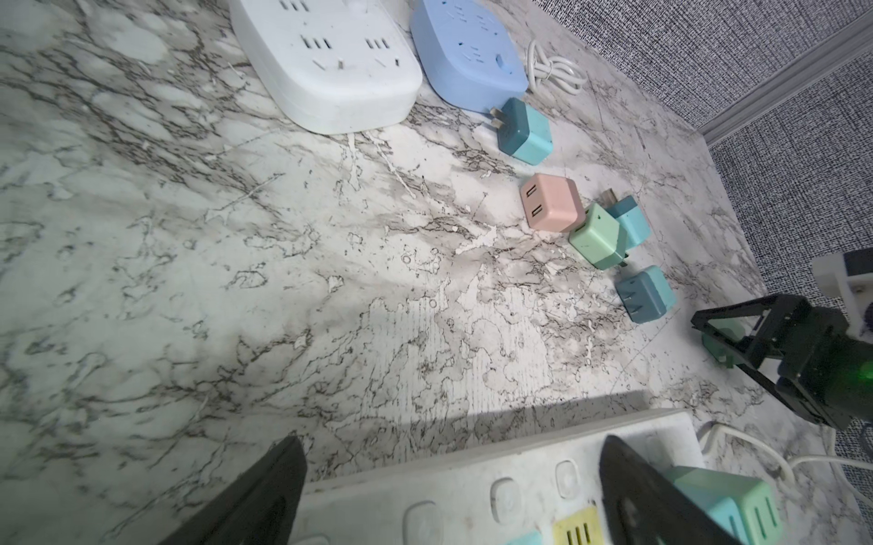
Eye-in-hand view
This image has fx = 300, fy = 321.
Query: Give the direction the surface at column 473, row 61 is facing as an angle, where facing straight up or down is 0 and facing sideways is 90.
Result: 1°
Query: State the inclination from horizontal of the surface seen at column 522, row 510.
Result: 1°
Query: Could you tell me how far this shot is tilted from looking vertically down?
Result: 35°
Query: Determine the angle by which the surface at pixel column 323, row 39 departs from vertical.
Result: 89°
